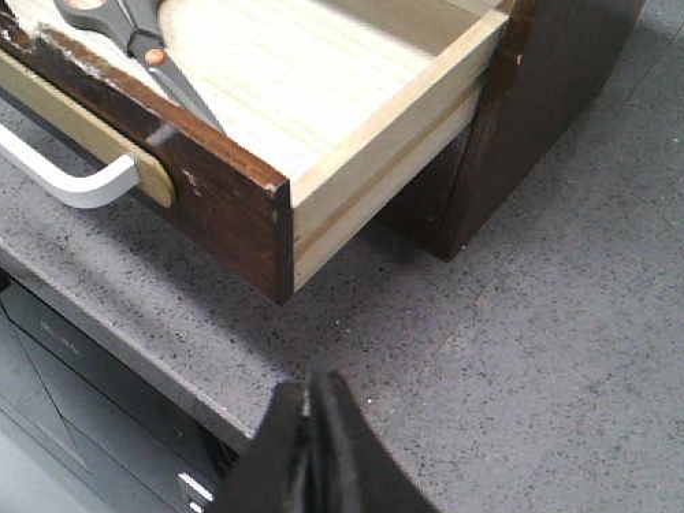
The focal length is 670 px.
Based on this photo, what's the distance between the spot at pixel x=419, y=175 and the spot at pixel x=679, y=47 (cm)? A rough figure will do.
About 37 centimetres

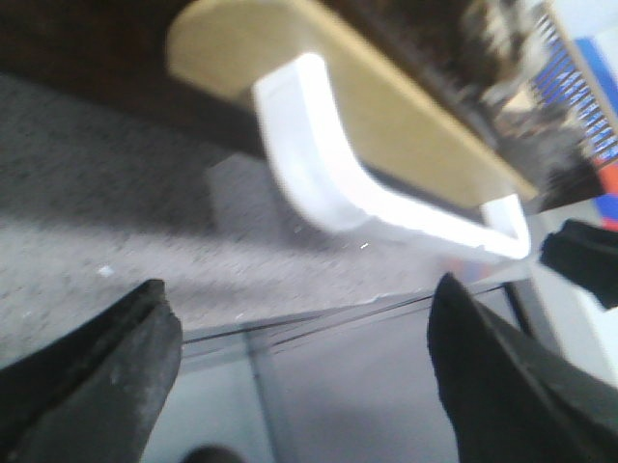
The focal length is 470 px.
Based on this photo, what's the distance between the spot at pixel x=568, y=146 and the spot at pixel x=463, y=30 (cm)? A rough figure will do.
About 10 centimetres

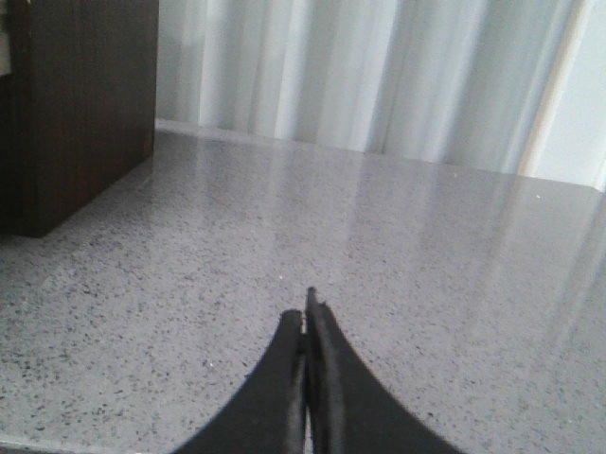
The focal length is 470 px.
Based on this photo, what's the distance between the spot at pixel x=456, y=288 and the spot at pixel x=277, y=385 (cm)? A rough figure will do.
About 32 centimetres

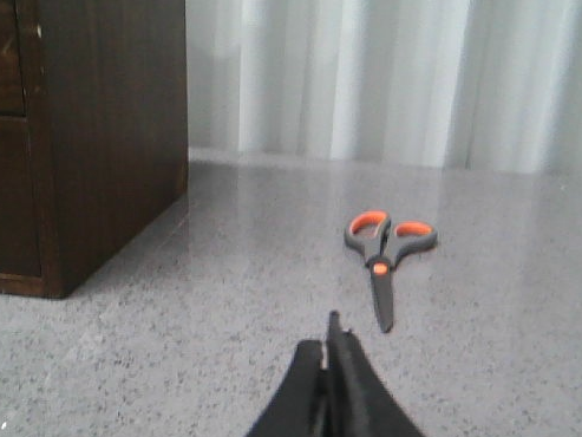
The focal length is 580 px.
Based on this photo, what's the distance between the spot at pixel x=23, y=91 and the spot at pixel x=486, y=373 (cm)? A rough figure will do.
About 29 centimetres

